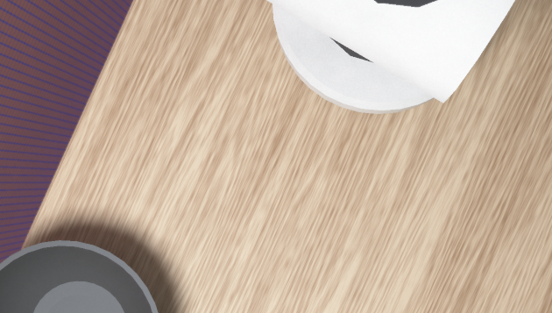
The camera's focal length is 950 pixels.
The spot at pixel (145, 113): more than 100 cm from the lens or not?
no
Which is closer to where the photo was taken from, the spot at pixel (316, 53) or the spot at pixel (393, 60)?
the spot at pixel (393, 60)
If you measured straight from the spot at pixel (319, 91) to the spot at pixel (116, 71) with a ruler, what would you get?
12.3 cm
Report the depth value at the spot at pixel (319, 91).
52.8 cm
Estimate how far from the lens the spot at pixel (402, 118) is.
55.1 cm
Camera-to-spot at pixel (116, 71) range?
55.9 cm
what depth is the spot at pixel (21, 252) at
51.8 cm
